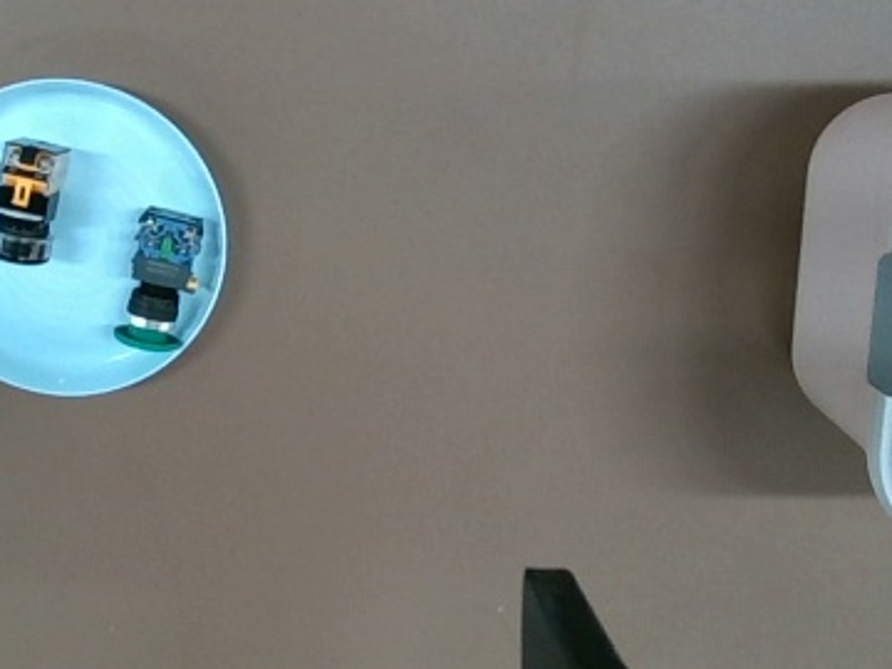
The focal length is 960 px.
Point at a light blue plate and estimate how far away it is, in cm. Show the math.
Location: (35, 328)
Endpoints: (64, 80), (64, 395)
Span in pixels = 395 - 80 = 315 px
True span ≈ 18.4 cm
Depth = focal length · true span / span in pixels = 960 · 18.4 / 315 = 56.1 cm
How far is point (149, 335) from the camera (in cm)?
55.3
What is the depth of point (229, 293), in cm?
57.6
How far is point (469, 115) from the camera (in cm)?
55.8
